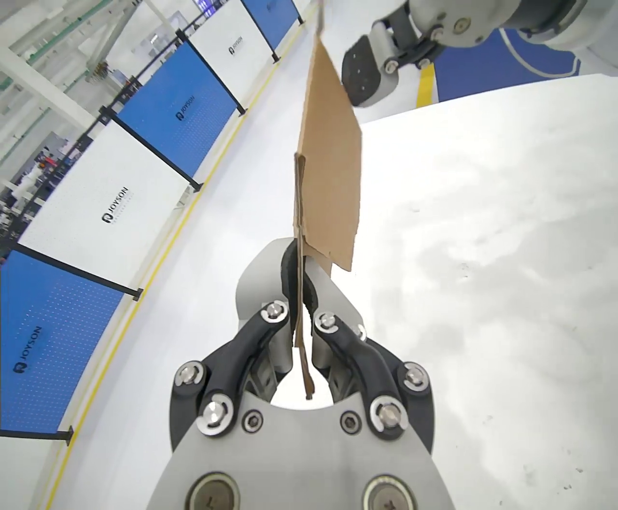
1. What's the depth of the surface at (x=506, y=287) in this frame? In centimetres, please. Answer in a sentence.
In this image, the depth of the surface at (x=506, y=287) is roughly 29.4cm.
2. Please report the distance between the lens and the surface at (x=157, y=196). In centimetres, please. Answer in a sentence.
The surface at (x=157, y=196) appears at a camera distance of 236.5cm.
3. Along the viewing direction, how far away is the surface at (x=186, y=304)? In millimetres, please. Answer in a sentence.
The surface at (x=186, y=304) appears at a camera distance of 1768mm.
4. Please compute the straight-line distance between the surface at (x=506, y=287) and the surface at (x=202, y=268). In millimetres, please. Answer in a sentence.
The straight-line distance between the surface at (x=506, y=287) and the surface at (x=202, y=268) is 1916mm.
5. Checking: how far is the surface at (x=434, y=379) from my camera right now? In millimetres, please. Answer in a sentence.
The surface at (x=434, y=379) sits 292mm from the camera.
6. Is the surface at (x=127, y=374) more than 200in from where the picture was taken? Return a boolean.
False
